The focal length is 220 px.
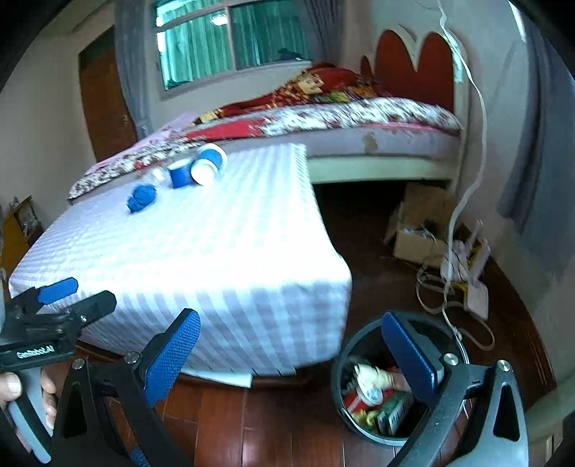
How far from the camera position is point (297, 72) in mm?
1583

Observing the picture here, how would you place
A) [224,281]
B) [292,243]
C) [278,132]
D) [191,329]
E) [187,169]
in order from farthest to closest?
[278,132] > [187,169] > [292,243] > [224,281] > [191,329]

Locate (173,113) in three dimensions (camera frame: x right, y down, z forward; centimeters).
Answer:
(-120.6, -138.4, 173.5)

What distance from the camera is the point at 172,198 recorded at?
40.5 cm

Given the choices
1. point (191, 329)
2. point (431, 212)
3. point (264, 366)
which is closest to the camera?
point (191, 329)

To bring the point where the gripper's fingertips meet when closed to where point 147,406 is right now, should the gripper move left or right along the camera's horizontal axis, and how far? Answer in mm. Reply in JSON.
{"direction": "left", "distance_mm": 46}

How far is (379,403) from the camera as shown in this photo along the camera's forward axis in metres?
0.360

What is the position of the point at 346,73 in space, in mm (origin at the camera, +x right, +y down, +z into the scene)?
(380, -1176, 1110)

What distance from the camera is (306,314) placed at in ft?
0.741

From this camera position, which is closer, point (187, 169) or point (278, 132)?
point (187, 169)

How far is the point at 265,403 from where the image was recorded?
451 millimetres

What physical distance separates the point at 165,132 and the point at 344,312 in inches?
58.54

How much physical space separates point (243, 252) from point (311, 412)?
0.449 m

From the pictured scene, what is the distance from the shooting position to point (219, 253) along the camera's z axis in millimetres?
227

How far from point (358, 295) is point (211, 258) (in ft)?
1.885

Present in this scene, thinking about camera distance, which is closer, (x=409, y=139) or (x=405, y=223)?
(x=409, y=139)

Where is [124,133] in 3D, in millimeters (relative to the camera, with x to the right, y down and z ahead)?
(-1864, -1292, 1720)

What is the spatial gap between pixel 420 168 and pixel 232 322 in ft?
2.826

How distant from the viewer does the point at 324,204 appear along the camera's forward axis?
1149mm

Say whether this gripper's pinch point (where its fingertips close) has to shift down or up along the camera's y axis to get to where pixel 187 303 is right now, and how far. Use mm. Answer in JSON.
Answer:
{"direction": "down", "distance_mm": 22}

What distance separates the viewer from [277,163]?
0.444 m

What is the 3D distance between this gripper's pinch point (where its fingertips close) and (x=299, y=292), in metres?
0.074

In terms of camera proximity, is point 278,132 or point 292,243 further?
point 278,132

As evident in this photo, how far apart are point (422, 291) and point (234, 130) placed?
2.756 feet

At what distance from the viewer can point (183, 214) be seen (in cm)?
32.7

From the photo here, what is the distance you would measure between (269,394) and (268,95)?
1.852 m

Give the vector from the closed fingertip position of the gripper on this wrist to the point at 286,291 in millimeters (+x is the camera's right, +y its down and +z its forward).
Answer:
(-4, 4, 73)
